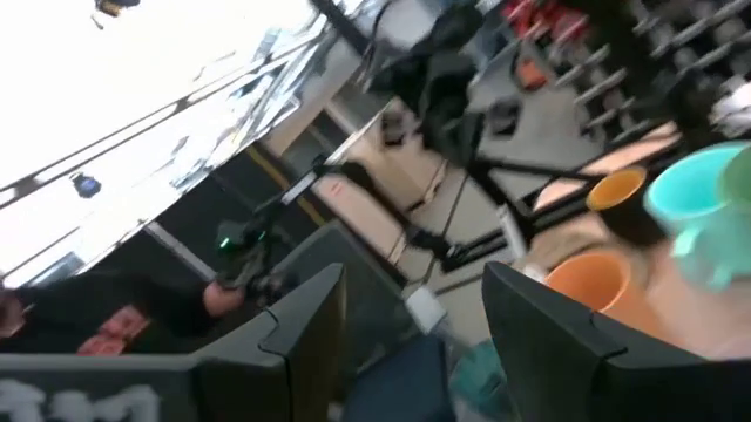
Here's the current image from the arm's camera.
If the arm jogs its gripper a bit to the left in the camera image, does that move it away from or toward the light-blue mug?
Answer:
away from
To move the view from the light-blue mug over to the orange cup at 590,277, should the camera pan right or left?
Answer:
left
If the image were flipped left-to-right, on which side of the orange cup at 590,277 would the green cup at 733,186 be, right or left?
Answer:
left
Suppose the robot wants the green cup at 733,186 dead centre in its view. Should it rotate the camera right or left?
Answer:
right
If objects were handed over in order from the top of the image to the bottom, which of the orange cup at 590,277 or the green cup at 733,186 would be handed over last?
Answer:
the orange cup
